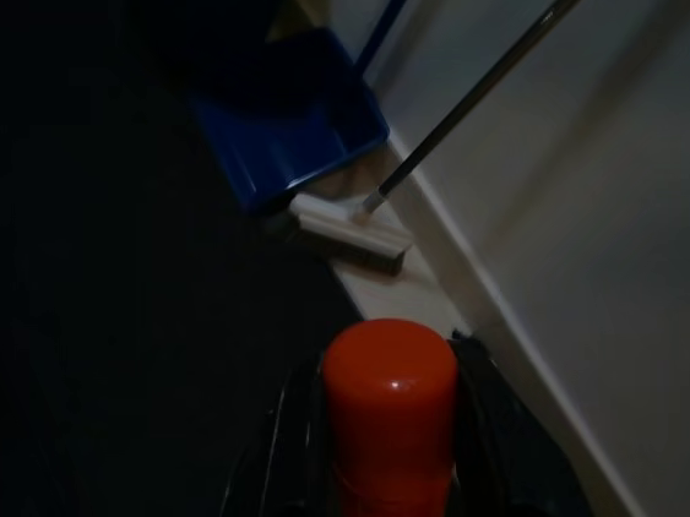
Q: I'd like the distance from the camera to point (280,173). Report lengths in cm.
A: around 85.6 cm
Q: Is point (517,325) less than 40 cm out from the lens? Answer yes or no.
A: no
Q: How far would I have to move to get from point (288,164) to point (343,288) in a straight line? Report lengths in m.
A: around 0.241 m
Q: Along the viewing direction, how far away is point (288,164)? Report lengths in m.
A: around 0.869 m
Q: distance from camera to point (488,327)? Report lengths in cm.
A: around 84.2 cm
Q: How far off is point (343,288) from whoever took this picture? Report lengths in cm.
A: around 81.6 cm
